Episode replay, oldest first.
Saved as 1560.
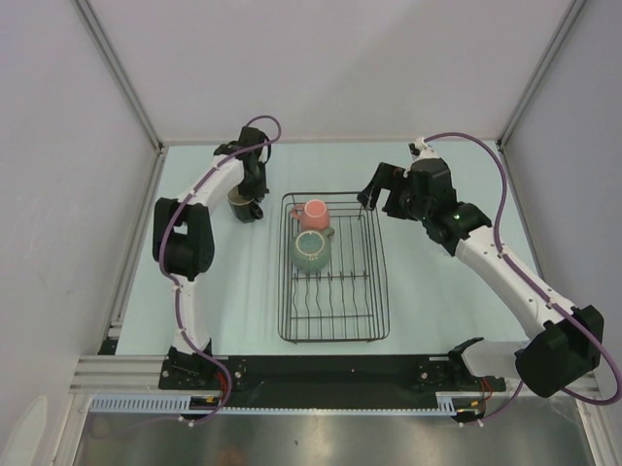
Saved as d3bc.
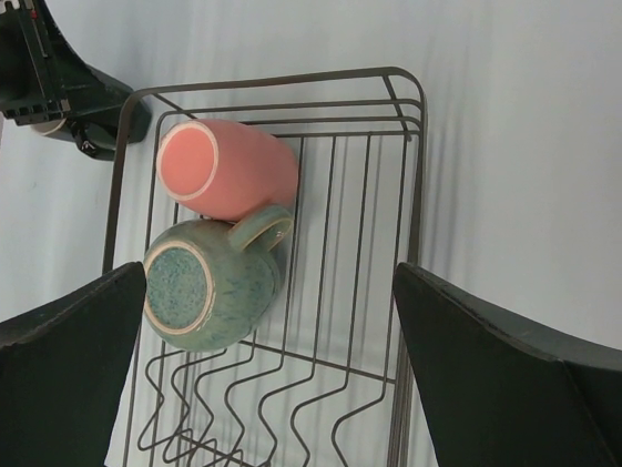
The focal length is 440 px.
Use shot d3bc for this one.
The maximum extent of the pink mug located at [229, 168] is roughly 117 mm.
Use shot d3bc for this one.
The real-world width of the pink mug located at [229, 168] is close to 72 mm.
